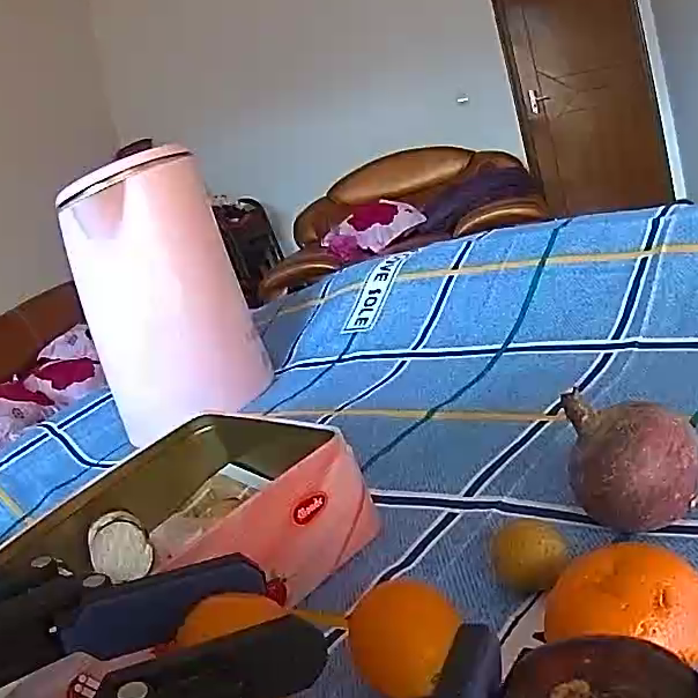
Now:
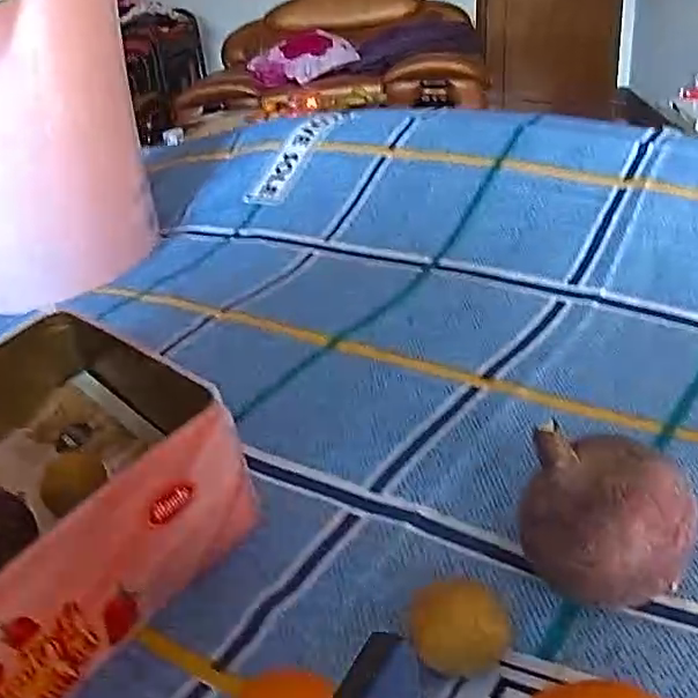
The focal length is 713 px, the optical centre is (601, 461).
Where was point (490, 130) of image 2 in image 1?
[532, 237]
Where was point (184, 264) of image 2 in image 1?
[298, 388]
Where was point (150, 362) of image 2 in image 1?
[283, 430]
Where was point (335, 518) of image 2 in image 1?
[439, 518]
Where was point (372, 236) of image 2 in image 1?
[451, 338]
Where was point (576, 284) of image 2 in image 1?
[618, 338]
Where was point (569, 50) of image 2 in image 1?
[623, 174]
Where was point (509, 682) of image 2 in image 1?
hidden
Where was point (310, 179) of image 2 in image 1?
[393, 306]
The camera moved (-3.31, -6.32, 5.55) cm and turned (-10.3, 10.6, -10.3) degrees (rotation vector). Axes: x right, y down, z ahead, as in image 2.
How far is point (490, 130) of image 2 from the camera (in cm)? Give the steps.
In image 1: (532, 237)
Lens distortion: too large to triangulate
Depth ≈ 39.1 cm
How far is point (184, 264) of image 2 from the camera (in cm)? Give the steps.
In image 1: (298, 388)
Lens distortion: too large to triangulate
Depth ≈ 37.1 cm
